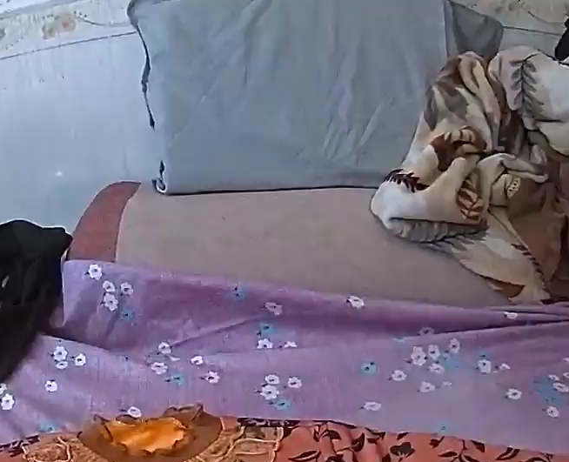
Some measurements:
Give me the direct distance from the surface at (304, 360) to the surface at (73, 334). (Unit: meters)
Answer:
0.357 meters
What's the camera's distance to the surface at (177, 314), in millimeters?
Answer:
764 millimeters
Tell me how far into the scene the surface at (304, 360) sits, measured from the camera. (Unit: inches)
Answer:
27.9 inches
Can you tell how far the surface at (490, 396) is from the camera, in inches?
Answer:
25.0 inches
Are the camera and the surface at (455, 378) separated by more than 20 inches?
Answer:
yes
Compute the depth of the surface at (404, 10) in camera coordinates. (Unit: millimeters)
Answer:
892 millimeters
